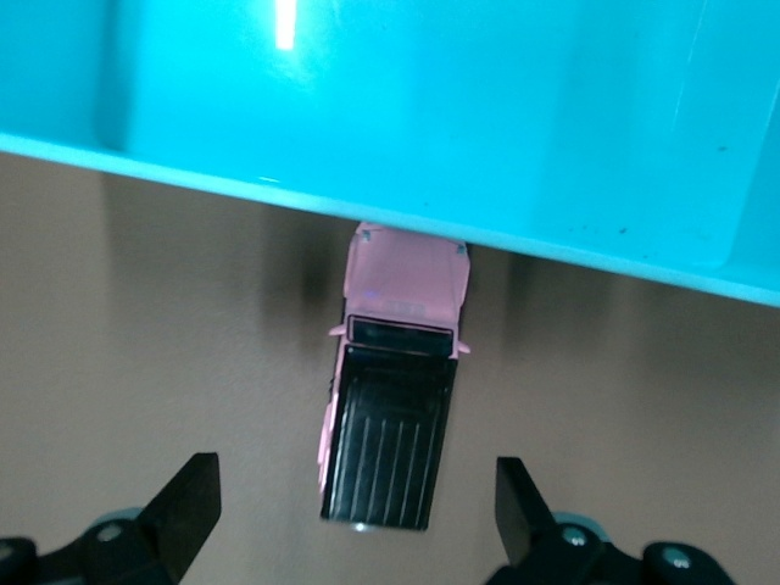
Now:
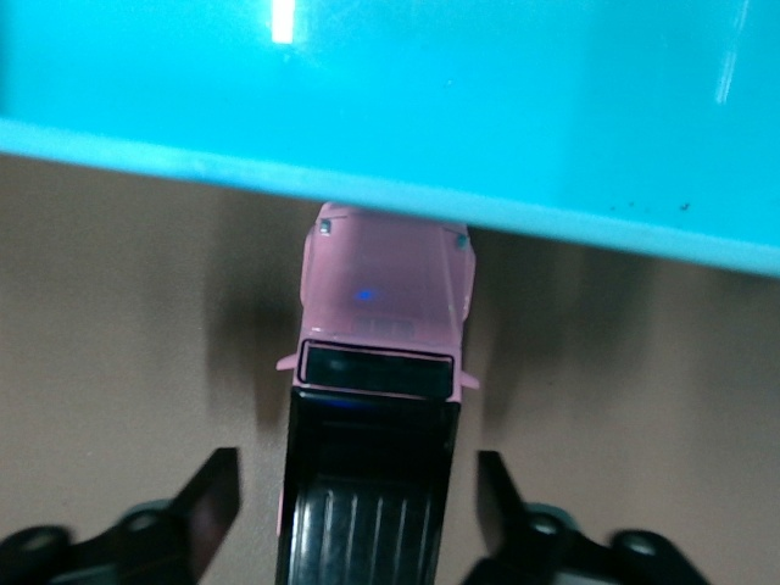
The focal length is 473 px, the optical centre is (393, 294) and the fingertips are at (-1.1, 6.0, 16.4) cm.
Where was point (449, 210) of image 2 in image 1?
[453, 233]
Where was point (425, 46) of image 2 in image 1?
[434, 99]
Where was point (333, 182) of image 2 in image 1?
[371, 212]
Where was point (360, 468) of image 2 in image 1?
[387, 400]
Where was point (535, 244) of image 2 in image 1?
[514, 253]
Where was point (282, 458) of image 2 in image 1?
[324, 383]
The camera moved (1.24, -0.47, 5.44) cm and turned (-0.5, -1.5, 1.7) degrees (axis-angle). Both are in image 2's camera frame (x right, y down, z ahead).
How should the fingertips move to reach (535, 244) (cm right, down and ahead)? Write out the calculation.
Match in image 1: (514, 253)
Lens distortion: small
Without the rotation = (514, 253) rotated by (0.5, 1.5, -1.7) degrees = (526, 245)
Parallax in x = 526 − 535 = -9 px, too small to triangulate
Estimated depth ≈ 16.3 cm
Right of the camera = (x − centre x) × depth / focal length = (535 − 393) × 16.3 / 473 = 4.9 cm
Down from the camera = (y − centre y) × depth / focal length = (244 − 294) × 16.3 / 473 = -1.7 cm
Offset = (right, down, depth) − fingertips = (4.9, -1.7, 16.3) − (-1.1, 6.0, 16.4) = (6.0, -7.7, -0.1) cm
Between the fingers? no
